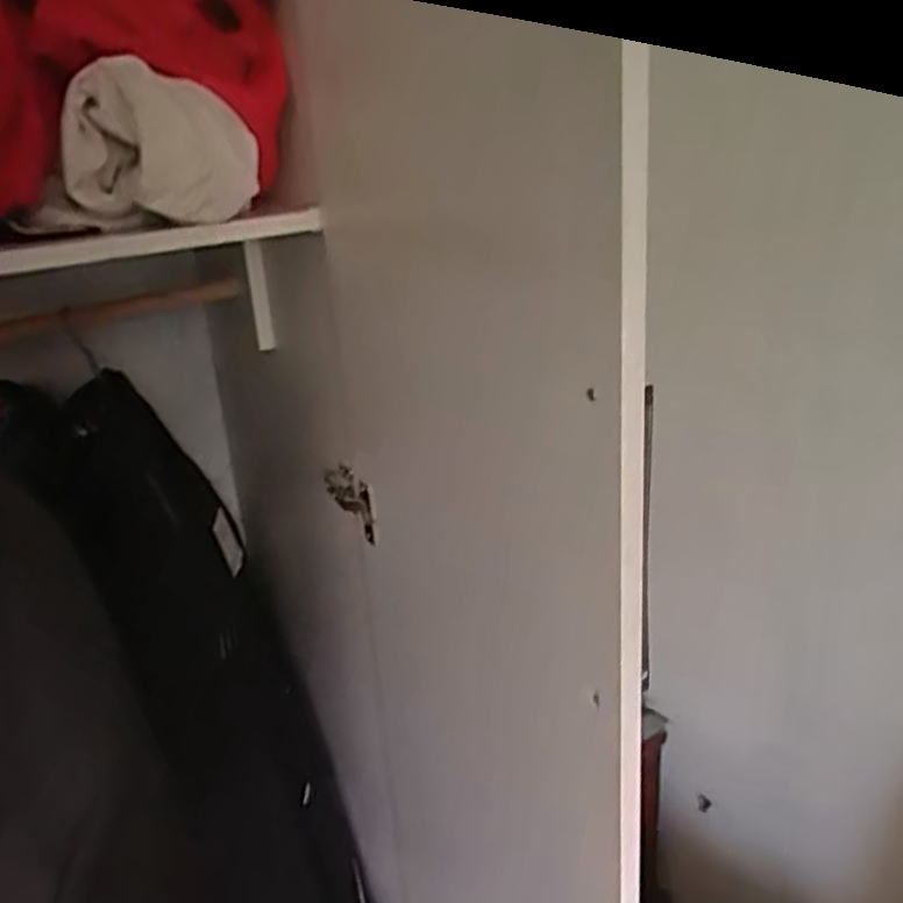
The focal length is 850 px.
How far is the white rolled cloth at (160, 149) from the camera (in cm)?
64.1
